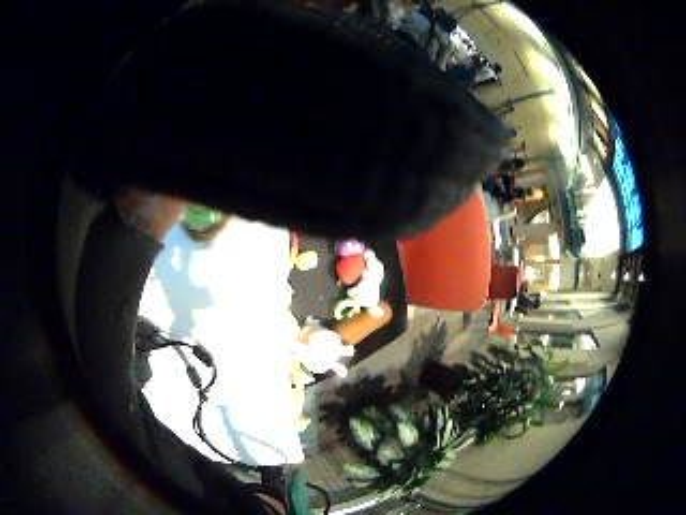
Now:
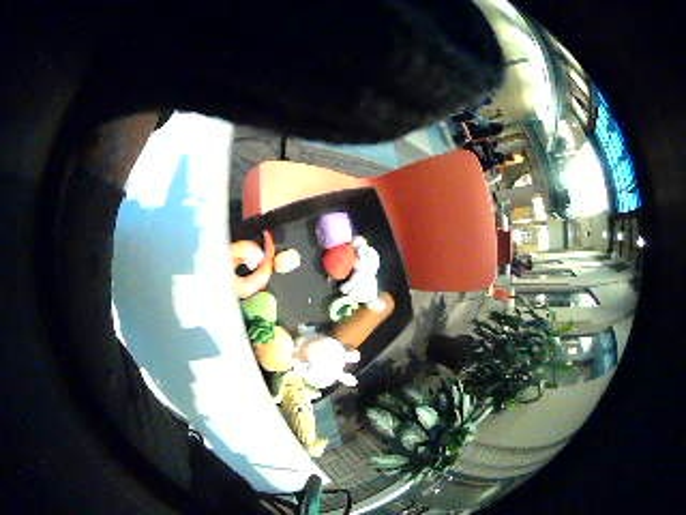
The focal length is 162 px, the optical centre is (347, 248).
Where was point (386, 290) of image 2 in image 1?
[387, 300]
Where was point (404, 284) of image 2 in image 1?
[403, 297]
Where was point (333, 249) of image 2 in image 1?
[346, 257]
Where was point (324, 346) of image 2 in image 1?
[325, 336]
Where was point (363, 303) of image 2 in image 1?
[364, 308]
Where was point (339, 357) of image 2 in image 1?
[336, 348]
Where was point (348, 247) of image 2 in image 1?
[359, 257]
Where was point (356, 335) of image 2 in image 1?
[354, 334]
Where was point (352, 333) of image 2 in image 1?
[351, 332]
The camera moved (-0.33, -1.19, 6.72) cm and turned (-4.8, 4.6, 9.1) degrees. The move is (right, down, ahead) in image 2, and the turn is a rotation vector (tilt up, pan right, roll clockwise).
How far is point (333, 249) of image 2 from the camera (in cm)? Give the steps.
Same point in image 1: (346, 257)
Lens distortion: small
Without the rotation = (346, 257) rotated by (4.8, -4.6, -9.1) degrees = (333, 245)
Parallax in y = 245 - 249 = -4 px, too small to triangulate
Estimated depth ~ 36.3 cm
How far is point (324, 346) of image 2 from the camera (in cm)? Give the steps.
Same point in image 1: (325, 336)
Lens distortion: too large to triangulate
Estimated depth ~ 29.5 cm
